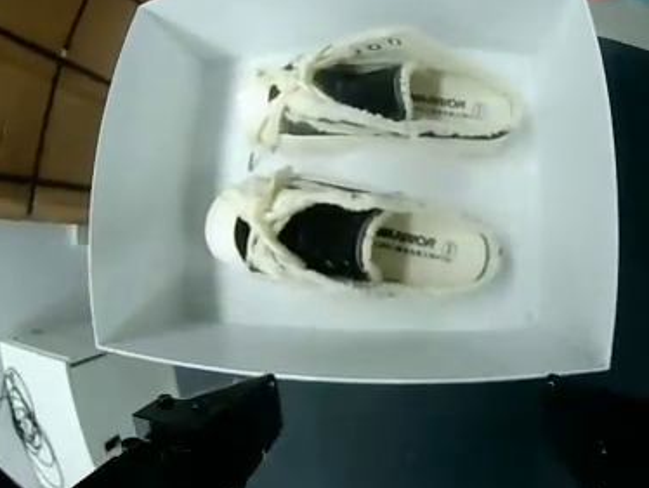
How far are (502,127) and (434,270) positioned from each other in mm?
143

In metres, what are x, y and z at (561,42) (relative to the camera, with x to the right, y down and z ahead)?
(0.190, -0.178, 0.230)

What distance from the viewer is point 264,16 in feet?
0.942

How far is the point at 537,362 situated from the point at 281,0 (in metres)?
0.346

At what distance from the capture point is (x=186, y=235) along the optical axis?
37.9cm

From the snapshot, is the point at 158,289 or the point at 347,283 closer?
the point at 347,283

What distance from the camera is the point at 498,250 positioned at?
0.946 feet

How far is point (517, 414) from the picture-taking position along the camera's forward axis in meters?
0.308

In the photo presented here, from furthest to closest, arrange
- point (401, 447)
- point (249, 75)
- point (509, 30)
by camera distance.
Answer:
1. point (249, 75)
2. point (401, 447)
3. point (509, 30)

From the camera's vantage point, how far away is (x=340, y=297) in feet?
1.137

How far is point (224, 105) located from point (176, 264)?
177 millimetres

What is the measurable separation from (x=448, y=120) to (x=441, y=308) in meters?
0.175

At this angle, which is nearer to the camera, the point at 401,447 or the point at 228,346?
the point at 228,346

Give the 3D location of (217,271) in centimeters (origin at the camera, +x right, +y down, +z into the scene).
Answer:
(-11.4, 2.8, 37.6)

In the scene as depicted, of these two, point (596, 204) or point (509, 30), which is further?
point (509, 30)

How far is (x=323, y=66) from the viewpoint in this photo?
0.286 meters

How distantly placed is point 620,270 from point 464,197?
0.618ft

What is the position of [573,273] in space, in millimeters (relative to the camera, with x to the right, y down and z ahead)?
(188, 22, 233)

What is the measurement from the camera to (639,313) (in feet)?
0.913

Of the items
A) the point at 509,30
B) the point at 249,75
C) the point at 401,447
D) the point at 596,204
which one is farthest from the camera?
the point at 249,75

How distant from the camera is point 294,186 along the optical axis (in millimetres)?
298

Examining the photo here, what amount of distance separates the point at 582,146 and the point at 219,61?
0.371 meters

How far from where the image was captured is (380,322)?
1.110ft
